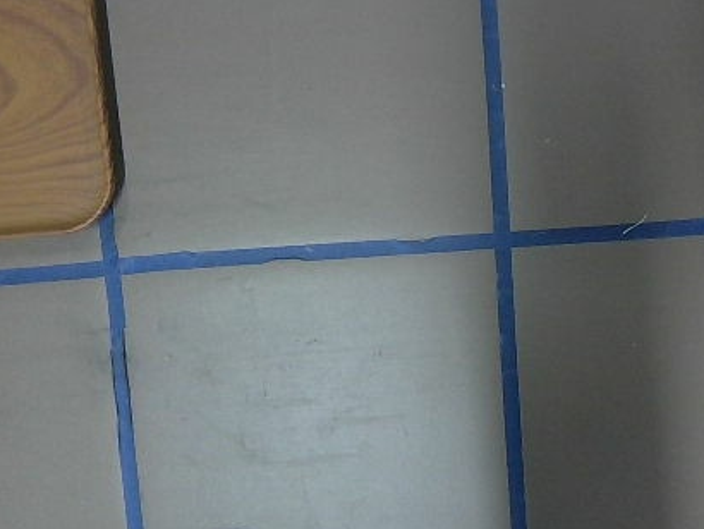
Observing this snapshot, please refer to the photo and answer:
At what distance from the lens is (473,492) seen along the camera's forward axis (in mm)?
493

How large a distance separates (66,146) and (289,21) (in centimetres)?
15.7

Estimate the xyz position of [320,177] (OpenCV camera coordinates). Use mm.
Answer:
(-19, -53, 489)

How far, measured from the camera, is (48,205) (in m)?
0.51

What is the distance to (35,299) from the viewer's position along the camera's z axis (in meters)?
0.52

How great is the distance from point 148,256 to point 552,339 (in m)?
0.25

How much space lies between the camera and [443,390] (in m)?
0.49

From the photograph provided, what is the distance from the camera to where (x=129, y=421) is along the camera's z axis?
0.52 meters

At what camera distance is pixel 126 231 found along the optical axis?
0.51m

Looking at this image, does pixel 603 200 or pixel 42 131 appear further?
pixel 42 131

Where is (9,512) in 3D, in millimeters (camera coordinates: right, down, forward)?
(-218, 159, 532)

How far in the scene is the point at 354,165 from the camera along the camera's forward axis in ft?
1.59

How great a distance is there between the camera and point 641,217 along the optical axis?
1.526 feet

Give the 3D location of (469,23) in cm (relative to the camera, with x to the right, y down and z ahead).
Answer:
(7.0, -14.4, 46.9)

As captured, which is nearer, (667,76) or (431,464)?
(667,76)

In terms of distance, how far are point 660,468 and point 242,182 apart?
0.31 metres

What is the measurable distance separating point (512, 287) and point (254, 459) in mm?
194

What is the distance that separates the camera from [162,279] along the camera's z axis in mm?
507

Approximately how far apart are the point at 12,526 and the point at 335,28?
0.38 metres

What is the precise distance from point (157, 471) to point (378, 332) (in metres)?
0.17
